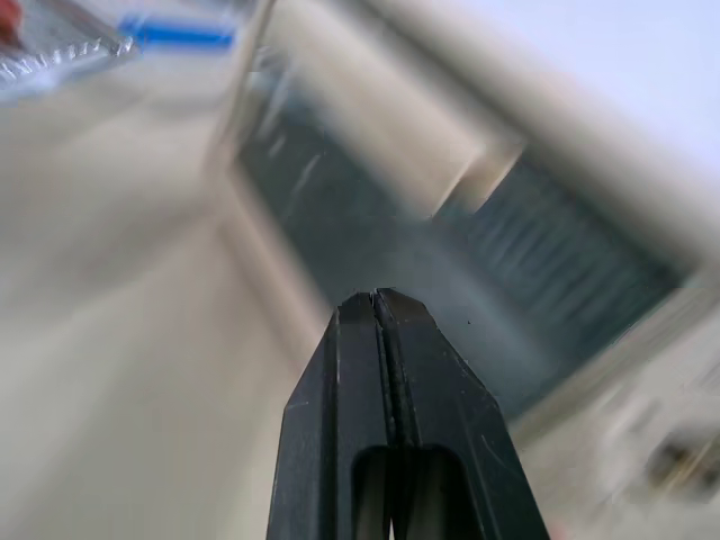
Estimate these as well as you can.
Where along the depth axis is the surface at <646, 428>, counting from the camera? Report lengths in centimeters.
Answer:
13.7 centimeters
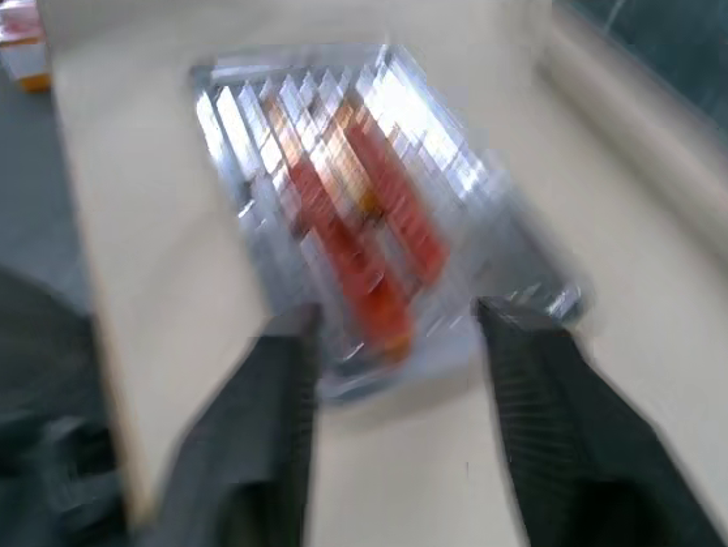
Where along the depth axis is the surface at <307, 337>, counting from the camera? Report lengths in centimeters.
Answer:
8.0 centimeters
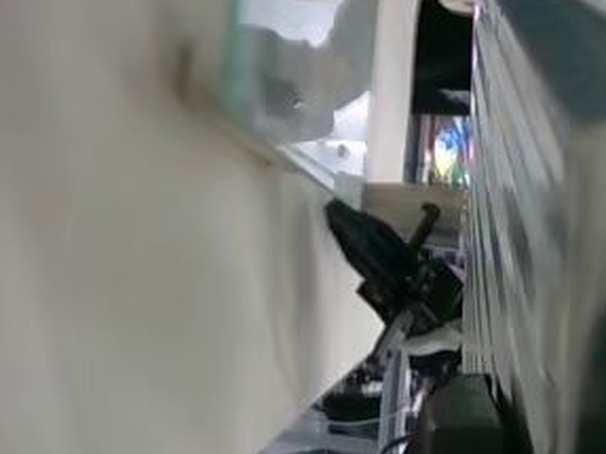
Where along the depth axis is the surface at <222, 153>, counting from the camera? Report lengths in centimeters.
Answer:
28.7 centimeters
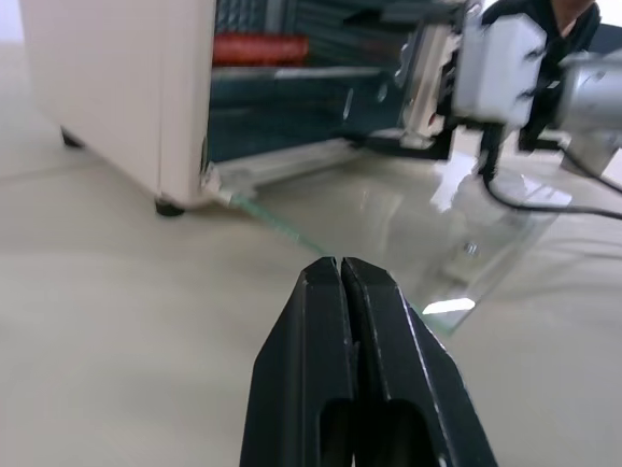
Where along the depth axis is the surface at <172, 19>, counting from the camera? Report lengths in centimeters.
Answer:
20.1 centimeters
